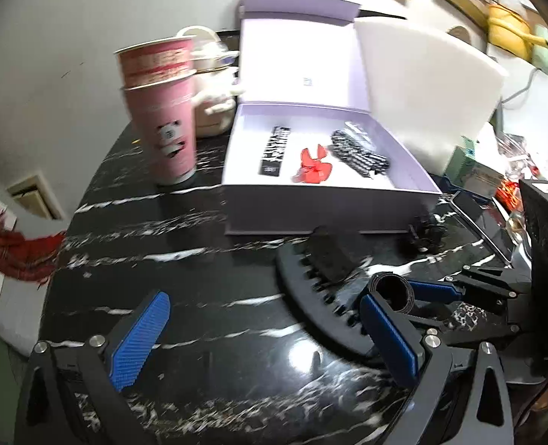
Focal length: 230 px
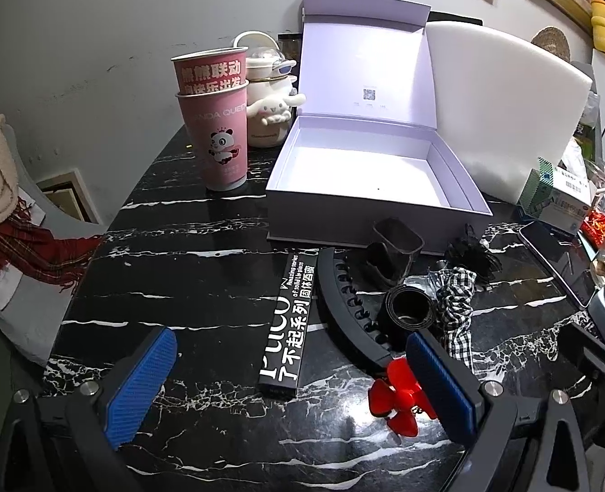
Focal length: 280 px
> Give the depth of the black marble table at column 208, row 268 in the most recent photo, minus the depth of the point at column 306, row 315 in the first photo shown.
85 mm.
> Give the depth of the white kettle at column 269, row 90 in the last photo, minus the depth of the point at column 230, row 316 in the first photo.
198 mm.
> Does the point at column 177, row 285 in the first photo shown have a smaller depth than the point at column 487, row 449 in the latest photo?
Nope.
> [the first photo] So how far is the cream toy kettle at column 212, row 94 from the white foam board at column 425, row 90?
338 mm.
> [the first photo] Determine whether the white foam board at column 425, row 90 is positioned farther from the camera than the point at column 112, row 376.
Yep.
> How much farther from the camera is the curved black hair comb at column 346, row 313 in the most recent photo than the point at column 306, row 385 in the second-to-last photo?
71 mm.
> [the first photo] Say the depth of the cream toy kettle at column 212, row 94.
292 mm.
